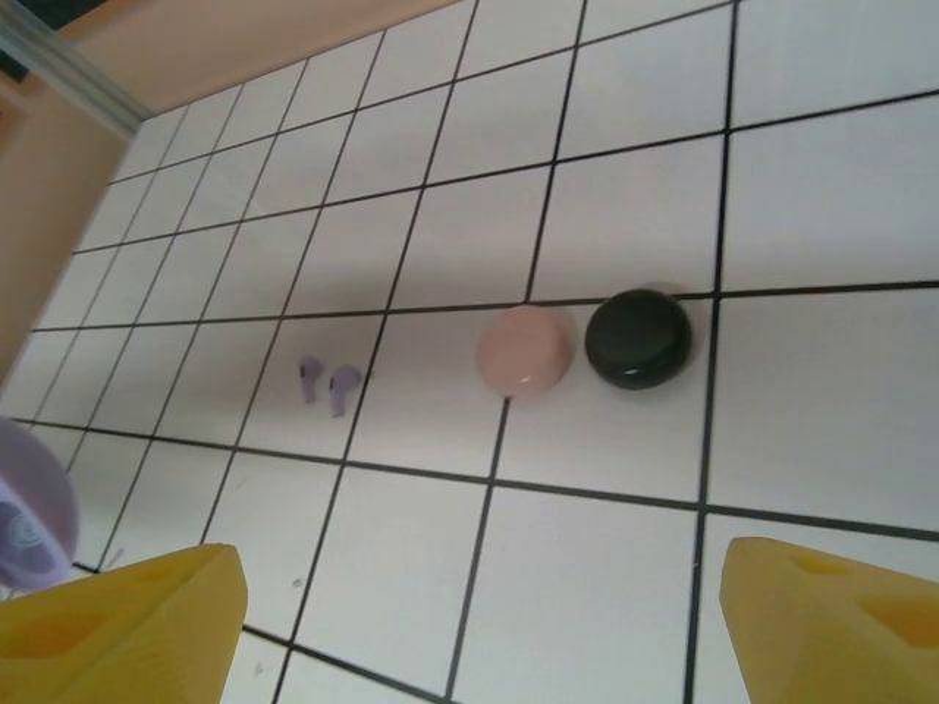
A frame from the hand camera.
Scanning the photo from the right edge inward, does the lilac earbuds @ (345, 387) show up later than the pink disc? Answer: Yes.
To keep a tool well away from the pink disc, on which side of the lilac earbuds @ (345, 387) should it wait, left or right in the image? Answer: Left.
